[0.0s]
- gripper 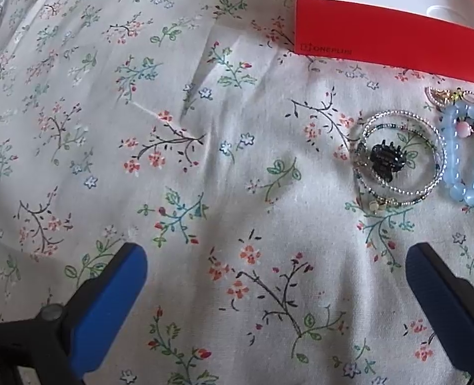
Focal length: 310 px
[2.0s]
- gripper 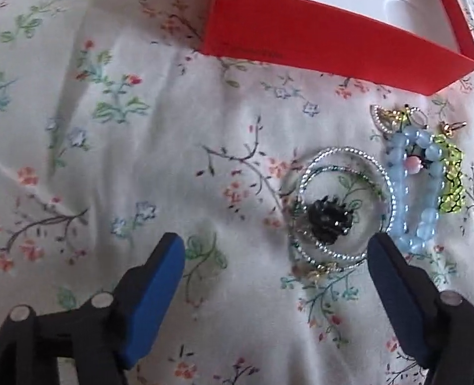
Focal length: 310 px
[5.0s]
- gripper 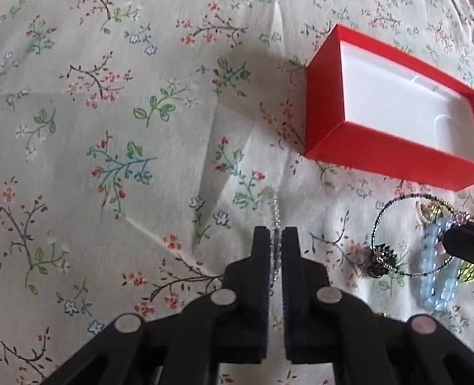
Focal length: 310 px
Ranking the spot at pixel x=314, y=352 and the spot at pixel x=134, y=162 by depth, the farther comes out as the spot at pixel x=134, y=162.
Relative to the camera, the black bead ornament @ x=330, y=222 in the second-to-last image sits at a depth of 0.15m.
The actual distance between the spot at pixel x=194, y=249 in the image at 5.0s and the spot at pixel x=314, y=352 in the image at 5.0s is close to 0.12m.
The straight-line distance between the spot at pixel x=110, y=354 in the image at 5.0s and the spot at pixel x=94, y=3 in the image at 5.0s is 0.28m.
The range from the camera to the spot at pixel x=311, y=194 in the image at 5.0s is 0.21m.
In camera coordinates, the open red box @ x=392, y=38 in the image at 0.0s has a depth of 0.19m.
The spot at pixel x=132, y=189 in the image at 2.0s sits 0.14m from the camera.
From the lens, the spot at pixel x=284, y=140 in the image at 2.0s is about 0.16m away.
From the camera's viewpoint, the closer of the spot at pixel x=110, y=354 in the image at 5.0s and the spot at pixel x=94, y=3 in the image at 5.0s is the spot at pixel x=110, y=354 in the image at 5.0s.
